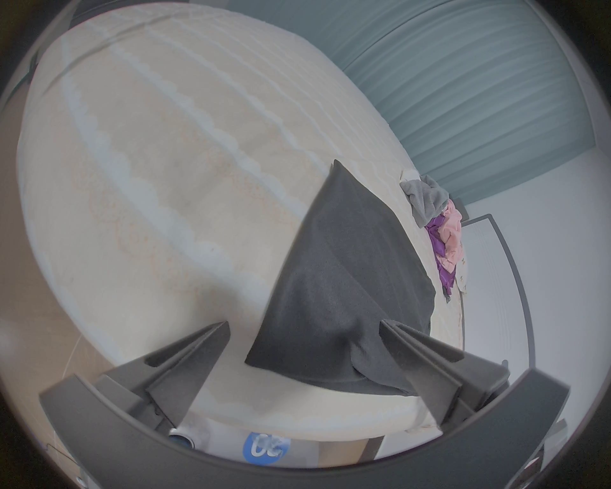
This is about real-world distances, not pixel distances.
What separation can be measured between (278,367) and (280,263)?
0.066m

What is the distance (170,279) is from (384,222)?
0.728 ft

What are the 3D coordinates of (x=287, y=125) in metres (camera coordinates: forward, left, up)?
(0.165, 0.020, 0.138)

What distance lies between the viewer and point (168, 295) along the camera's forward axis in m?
0.065

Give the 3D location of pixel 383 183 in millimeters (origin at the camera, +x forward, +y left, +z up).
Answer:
(306, -160, 124)

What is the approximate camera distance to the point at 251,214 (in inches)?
4.26

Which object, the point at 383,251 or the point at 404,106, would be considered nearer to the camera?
the point at 383,251

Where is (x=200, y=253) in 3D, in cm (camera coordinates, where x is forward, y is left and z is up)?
(8.1, 5.7, -0.5)

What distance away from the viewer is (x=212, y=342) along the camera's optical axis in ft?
0.214

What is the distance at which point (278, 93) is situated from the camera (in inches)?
6.97

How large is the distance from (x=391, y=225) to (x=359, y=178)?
87 millimetres

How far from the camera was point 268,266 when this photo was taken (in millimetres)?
105

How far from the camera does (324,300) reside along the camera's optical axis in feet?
0.364

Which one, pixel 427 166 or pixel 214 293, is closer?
pixel 214 293

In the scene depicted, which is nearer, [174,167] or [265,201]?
[174,167]

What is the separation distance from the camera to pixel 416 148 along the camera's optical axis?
3.831 ft

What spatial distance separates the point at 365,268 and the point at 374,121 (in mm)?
706

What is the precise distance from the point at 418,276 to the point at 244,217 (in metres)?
0.280

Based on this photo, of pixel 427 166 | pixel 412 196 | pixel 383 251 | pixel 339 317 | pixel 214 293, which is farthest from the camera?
pixel 427 166

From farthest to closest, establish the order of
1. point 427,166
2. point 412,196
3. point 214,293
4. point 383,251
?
point 427,166 > point 412,196 > point 383,251 > point 214,293

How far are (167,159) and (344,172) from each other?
17.0cm

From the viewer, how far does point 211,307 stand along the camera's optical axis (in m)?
0.077

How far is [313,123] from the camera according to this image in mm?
205
